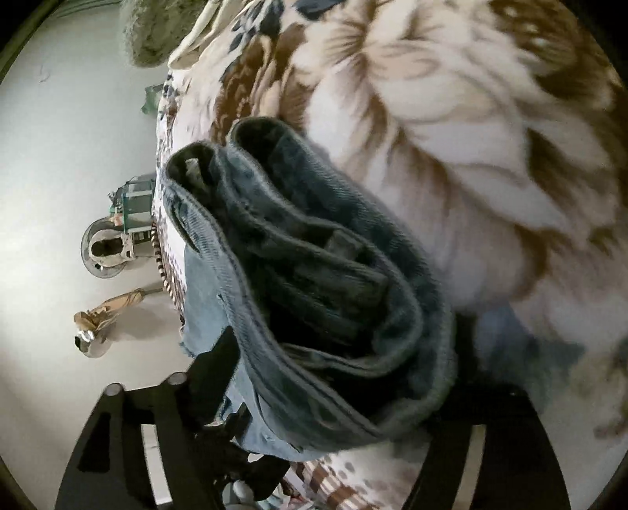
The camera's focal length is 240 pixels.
farther from camera: the beige sandal at (106, 314) or the folded waistband at (314, 267)?
Of the beige sandal at (106, 314) and the folded waistband at (314, 267), the one sitting further away is the beige sandal.
How far does the spot at (455, 339) lie from the point of view of this shot (m)?
The camera depth at the spot at (455, 339) is 0.069 metres.
Depth estimate for the spot at (314, 213), please. [m]
From the lens, the spot at (314, 213) is about 0.100 metres away.
